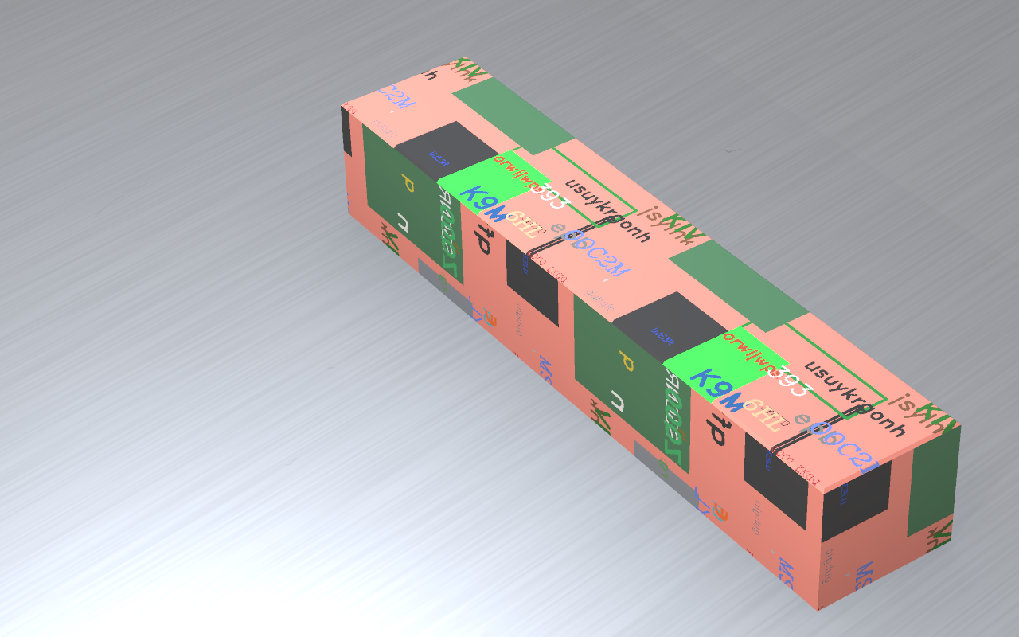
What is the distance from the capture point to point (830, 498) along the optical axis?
0.656 metres

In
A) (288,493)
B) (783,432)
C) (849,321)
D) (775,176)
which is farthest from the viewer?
(775,176)

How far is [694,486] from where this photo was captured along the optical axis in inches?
27.69

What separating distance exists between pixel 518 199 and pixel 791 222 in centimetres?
9.5

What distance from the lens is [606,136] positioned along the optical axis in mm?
844

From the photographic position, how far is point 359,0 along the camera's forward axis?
0.911 m

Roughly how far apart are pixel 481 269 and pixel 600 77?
13.3cm

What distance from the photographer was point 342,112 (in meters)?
0.792

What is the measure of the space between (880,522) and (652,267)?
0.313 ft

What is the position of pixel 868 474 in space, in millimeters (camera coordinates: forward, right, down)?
(661, 83, 36)

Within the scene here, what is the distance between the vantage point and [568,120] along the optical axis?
0.851 meters

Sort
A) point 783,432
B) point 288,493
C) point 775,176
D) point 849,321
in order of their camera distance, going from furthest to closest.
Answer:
point 775,176
point 849,321
point 288,493
point 783,432

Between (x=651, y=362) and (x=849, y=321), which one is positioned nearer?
(x=651, y=362)

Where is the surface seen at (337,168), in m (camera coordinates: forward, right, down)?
(0.834, -0.050, -0.044)

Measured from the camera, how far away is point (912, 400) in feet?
2.228

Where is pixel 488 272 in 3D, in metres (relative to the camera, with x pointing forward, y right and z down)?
(0.754, -0.006, -0.012)

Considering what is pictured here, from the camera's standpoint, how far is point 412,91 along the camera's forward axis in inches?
31.30

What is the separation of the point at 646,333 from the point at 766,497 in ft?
0.179

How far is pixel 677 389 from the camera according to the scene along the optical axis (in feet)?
2.273

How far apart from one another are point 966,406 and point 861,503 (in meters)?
0.084

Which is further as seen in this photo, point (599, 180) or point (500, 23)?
point (500, 23)

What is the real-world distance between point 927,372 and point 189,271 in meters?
0.206
